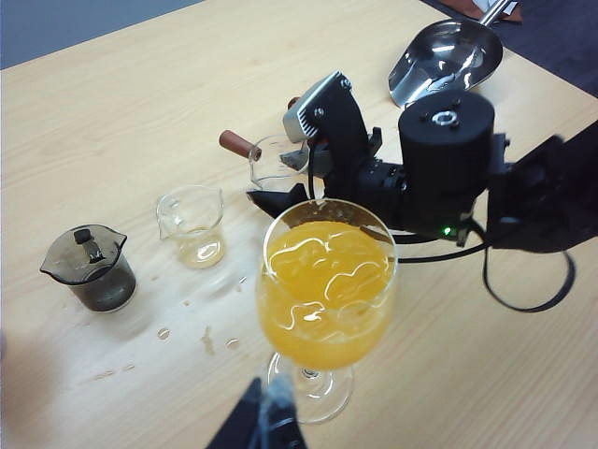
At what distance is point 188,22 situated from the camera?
684 millimetres

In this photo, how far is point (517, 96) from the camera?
60.9 cm

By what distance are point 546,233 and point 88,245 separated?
1.220 feet

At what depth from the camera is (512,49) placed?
2184mm

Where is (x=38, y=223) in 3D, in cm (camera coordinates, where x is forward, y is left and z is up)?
(44.5, 28.0, 0.3)

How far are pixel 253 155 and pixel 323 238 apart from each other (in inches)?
8.41

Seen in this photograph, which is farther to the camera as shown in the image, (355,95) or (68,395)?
(355,95)

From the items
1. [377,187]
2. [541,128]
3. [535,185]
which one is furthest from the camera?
[541,128]

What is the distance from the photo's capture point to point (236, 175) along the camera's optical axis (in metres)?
0.497

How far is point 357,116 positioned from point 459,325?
216 mm

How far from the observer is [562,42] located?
7.374 feet

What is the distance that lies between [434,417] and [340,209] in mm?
212

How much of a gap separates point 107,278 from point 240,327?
0.394ft

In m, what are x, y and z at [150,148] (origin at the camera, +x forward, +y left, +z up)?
(0.516, 0.189, 0.094)

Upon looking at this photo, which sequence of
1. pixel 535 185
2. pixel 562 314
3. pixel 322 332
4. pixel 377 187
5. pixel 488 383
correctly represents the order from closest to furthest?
pixel 322 332 < pixel 535 185 < pixel 377 187 < pixel 488 383 < pixel 562 314

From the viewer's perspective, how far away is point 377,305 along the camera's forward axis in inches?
8.37

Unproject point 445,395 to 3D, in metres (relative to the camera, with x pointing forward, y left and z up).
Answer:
(0.361, -0.117, -0.143)

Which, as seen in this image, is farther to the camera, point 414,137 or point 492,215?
point 492,215

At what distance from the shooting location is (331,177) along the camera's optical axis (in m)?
0.352

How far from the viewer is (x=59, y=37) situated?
0.622 metres

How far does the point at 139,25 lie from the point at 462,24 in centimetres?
49.2

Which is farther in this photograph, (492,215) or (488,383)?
(488,383)

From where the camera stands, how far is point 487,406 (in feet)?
1.171
